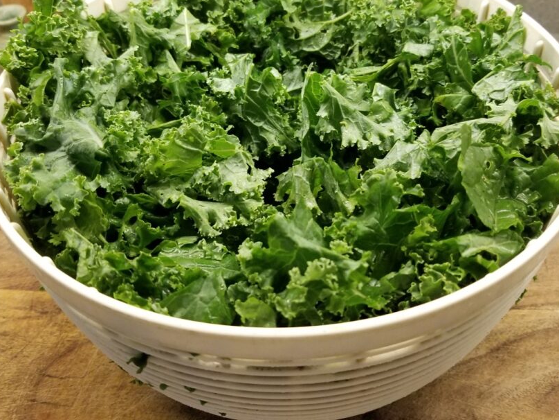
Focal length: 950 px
Estimate the camera's range to the chopped kale pile.
About 399 mm

